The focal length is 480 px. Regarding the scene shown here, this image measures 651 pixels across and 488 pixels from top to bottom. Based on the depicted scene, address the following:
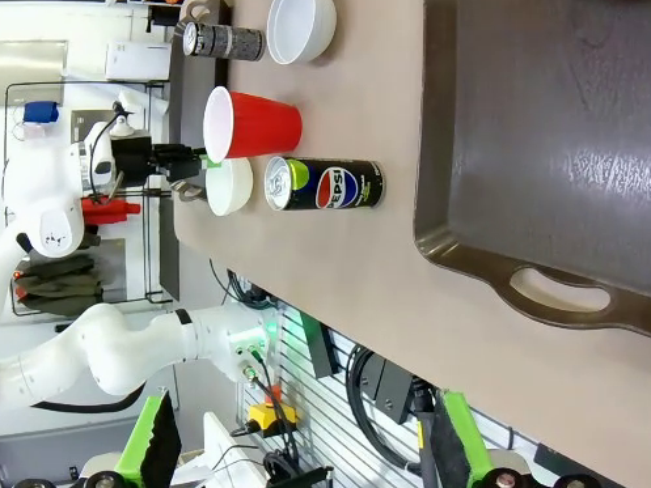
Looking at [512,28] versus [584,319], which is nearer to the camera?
[584,319]

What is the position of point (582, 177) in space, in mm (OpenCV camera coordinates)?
(184, -49, 305)

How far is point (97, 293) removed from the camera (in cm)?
409.9

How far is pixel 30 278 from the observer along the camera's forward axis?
3.752 m

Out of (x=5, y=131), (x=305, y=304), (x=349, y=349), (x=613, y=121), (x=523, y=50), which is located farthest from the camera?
(x=5, y=131)

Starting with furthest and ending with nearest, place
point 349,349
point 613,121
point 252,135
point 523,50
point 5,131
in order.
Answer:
point 5,131 > point 349,349 > point 252,135 > point 523,50 > point 613,121

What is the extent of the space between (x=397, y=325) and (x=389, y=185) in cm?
14.5

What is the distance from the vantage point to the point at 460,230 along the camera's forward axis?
40.7cm

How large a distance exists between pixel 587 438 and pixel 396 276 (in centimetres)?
24.9

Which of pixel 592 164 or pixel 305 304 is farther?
pixel 305 304

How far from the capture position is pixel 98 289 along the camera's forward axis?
13.510ft

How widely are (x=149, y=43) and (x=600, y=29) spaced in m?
4.870

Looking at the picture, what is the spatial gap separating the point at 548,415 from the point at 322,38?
0.449 m

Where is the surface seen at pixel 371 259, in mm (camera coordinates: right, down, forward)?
(50, 17, 515)

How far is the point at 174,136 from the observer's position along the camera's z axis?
103.7 centimetres

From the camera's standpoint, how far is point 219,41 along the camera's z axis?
634mm

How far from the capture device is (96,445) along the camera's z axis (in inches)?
174.72

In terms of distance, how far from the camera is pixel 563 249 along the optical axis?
0.323 meters

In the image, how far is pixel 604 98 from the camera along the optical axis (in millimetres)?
282

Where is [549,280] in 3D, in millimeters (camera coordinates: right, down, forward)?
(170, 26, 334)

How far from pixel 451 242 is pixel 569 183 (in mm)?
126

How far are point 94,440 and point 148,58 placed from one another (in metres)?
4.092

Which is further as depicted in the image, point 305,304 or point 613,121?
point 305,304
